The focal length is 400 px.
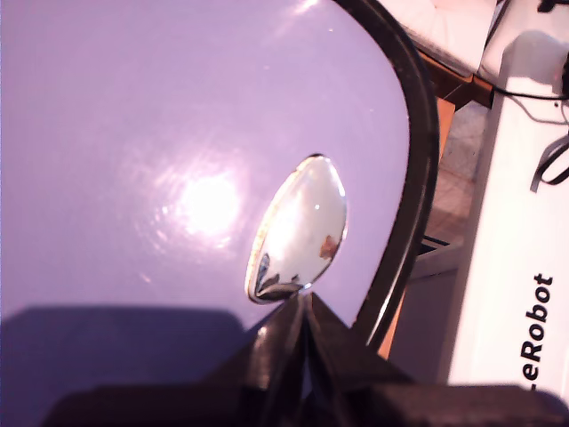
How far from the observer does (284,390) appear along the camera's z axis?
90 millimetres

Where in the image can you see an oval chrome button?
(297, 231)

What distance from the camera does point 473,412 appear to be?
52mm

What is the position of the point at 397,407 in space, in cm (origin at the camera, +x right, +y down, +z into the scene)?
(1.4, 2.6, 5.3)

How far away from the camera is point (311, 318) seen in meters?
0.112

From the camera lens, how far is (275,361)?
88 mm

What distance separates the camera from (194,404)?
0.055 metres

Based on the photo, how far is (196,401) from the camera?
0.055 metres

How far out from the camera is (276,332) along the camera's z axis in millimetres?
102

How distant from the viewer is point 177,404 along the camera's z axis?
0.181 feet
